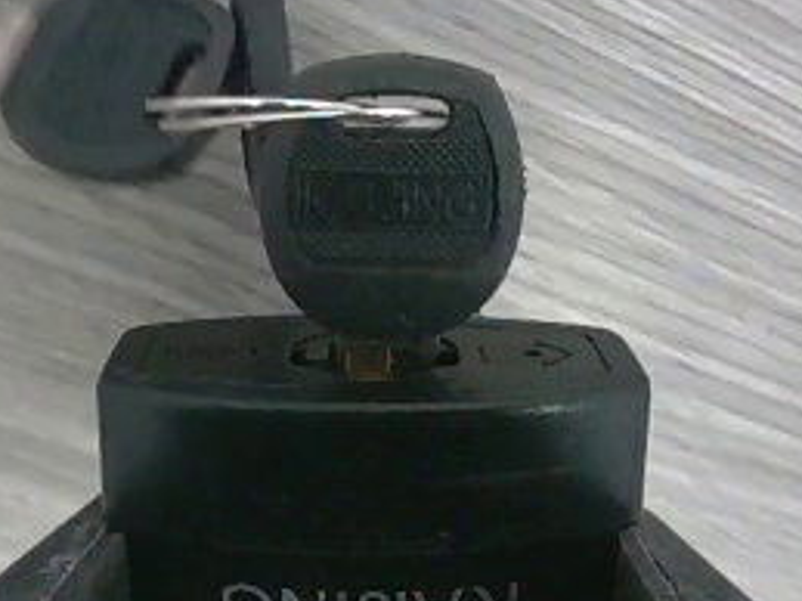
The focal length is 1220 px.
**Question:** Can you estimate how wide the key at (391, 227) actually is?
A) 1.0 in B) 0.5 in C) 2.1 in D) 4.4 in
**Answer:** A

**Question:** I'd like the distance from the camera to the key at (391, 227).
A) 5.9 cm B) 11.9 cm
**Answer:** B

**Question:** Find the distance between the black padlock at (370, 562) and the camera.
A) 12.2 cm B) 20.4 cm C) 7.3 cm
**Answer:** A

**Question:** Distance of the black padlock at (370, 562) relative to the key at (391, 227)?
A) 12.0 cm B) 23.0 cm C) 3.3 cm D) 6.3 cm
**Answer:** C

